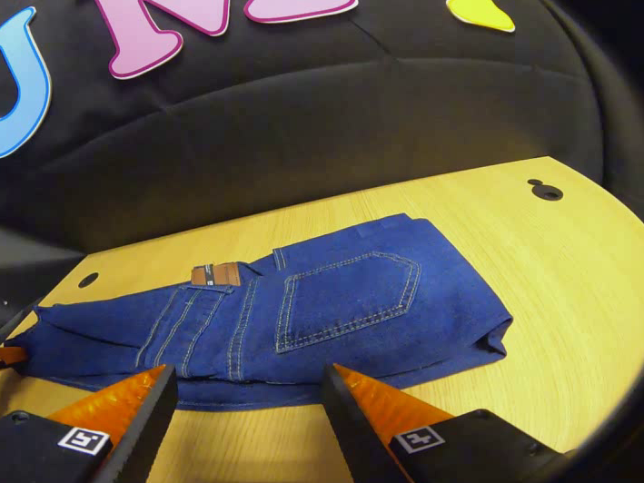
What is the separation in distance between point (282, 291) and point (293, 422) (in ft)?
0.463

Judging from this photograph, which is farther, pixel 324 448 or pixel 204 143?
pixel 204 143

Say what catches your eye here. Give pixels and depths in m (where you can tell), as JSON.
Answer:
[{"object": "stitched back pocket", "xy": [353, 298], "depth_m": 0.239}, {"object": "wooden table", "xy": [584, 302]}, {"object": "jeans", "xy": [294, 311], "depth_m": 0.245}]

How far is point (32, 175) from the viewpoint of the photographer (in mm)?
328

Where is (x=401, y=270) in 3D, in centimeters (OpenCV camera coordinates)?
(7.2, 2.7, 24.9)

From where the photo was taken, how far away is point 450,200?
0.410 m

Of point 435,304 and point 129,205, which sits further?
point 129,205

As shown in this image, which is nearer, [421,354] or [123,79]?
[421,354]

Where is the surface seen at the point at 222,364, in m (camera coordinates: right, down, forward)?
(-0.075, 0.114, 0.206)

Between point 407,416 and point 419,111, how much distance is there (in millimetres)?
436

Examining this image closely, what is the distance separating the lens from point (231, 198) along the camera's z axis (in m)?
0.473

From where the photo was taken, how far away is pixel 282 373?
0.643 feet

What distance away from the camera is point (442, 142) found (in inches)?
17.04

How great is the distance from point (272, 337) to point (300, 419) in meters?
0.081

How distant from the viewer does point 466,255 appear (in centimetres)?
30.4

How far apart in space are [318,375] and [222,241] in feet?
1.083

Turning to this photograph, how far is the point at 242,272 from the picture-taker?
336mm

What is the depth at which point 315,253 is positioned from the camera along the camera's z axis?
32.7cm
